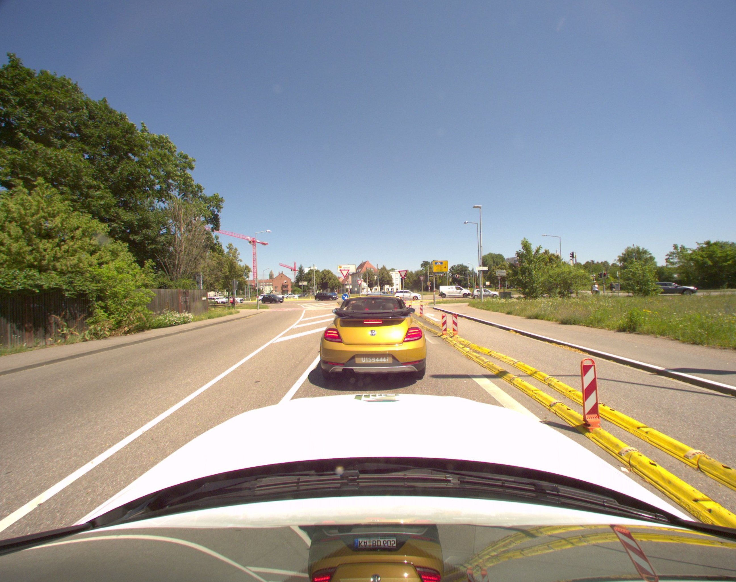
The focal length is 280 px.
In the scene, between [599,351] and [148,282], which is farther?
[148,282]

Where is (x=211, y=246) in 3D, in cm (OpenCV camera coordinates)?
(-1506, -393, 2564)

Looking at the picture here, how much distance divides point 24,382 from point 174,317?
9867mm

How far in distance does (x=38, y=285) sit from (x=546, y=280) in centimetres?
3092

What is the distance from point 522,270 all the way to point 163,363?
27.4 meters

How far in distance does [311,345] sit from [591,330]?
28.6 ft

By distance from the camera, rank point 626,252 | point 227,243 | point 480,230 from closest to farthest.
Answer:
point 480,230 → point 227,243 → point 626,252

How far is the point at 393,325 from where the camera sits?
444 centimetres

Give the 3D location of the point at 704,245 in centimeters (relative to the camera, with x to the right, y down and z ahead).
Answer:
(5408, -702, 4495)

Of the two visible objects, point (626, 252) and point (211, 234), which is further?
point (626, 252)

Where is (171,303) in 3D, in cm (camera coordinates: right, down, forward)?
(-1188, 84, 1620)

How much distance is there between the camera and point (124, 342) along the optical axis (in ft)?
31.9

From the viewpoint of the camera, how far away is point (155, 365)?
652 centimetres

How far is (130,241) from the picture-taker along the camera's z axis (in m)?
17.4

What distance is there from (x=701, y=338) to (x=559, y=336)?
2.73 metres

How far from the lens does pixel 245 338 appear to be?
10119 millimetres

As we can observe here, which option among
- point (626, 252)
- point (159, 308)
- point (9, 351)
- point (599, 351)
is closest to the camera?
point (599, 351)

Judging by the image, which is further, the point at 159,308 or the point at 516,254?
the point at 516,254

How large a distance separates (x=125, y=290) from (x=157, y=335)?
109 inches

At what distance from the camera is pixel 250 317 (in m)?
21.3

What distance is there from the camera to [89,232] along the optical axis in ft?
43.2

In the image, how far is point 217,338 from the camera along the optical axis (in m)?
10.4

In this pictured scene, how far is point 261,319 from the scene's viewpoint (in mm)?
18585
